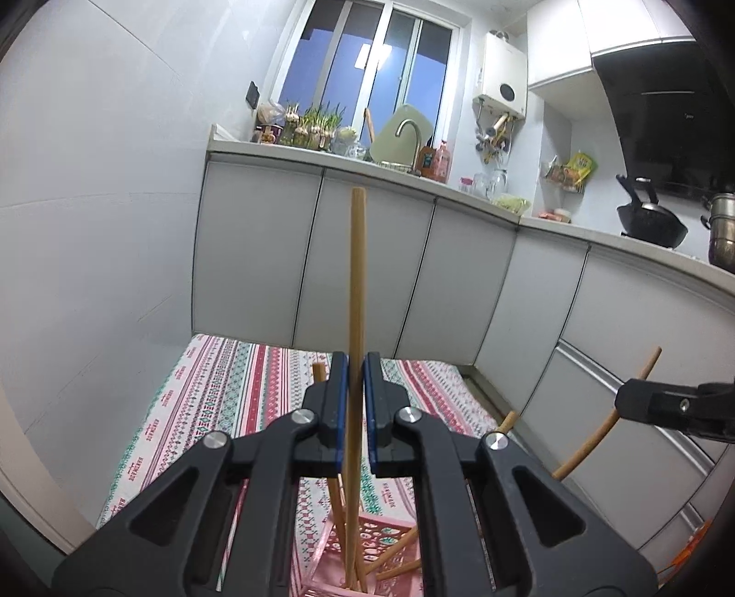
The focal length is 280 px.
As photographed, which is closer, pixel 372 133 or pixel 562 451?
pixel 562 451

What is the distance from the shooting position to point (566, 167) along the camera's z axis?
4.060 feet

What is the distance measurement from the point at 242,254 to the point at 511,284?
1052mm

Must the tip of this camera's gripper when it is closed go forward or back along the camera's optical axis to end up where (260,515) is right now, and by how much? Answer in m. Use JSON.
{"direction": "back", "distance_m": 0.087}

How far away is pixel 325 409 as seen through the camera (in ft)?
0.278

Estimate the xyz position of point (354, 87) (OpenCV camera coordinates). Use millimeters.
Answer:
(-9, -1163, 1301)

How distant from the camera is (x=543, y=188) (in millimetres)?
1325

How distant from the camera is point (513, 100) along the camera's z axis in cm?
123.1

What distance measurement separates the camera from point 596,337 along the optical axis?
2.006 feet

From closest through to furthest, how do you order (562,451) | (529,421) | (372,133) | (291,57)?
(562,451), (529,421), (291,57), (372,133)

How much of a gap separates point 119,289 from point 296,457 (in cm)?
55.6

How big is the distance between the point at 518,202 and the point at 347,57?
1.268 m

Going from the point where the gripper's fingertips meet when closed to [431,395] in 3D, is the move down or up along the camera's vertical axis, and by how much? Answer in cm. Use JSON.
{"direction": "down", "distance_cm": 15.3}

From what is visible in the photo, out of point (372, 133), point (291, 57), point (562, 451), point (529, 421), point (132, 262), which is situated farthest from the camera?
point (372, 133)

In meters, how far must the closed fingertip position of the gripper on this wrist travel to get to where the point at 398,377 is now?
0.411

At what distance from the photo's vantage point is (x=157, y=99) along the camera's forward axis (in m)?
0.336

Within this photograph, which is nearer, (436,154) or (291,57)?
(291,57)

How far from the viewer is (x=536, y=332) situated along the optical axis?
881 mm

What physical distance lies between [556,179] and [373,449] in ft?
6.062

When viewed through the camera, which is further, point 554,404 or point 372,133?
point 372,133

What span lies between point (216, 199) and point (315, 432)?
89.0 centimetres

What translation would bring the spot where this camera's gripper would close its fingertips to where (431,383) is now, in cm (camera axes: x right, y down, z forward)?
(14.7, 14.2, 38.4)

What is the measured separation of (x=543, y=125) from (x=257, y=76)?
5.146 ft

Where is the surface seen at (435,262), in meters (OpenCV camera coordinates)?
(0.300, -0.110, 1.034)

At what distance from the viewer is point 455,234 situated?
101.0cm

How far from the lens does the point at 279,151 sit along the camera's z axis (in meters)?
0.762

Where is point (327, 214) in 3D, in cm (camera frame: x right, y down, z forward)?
(-9.3, -25.1, 89.1)
